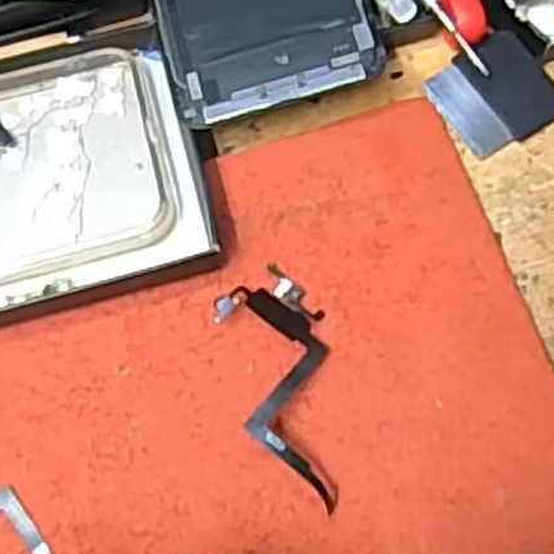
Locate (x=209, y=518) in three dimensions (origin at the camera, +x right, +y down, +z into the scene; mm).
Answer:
(-21, 73, 283)

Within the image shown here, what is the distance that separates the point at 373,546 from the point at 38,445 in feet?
0.356

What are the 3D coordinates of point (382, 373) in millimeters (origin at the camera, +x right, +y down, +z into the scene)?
(34, 31, 295)

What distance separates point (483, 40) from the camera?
32.7cm

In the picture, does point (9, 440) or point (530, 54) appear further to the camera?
point (530, 54)

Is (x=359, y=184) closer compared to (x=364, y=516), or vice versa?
(x=364, y=516)

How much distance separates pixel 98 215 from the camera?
314 millimetres

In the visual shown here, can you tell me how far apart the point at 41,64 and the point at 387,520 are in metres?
0.202

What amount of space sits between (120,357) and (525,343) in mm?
131

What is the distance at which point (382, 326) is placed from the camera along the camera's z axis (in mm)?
300

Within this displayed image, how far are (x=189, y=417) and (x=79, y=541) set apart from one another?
0.161ft

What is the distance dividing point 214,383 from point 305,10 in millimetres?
134

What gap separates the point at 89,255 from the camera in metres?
0.310

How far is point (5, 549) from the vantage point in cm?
28.3

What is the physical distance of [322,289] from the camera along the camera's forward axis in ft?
1.000

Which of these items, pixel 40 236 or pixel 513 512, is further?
pixel 40 236

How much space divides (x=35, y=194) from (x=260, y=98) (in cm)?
8.6

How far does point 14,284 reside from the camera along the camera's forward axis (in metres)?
0.307

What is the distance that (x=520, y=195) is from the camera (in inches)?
12.53

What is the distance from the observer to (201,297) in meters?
0.306

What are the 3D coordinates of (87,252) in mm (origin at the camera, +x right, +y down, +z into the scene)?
(-64, -8, 310)
